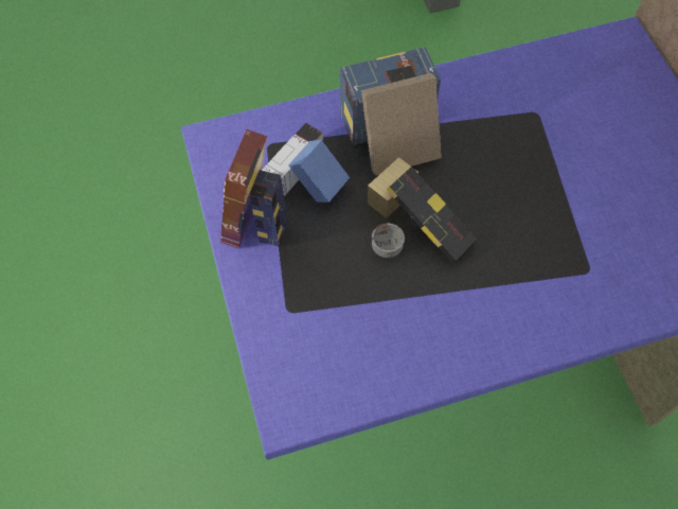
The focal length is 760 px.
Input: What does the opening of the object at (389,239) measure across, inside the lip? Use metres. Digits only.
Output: 0.043
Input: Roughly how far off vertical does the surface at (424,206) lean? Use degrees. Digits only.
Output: 67
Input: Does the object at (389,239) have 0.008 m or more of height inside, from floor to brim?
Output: yes
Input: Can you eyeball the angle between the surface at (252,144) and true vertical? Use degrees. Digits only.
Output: 79
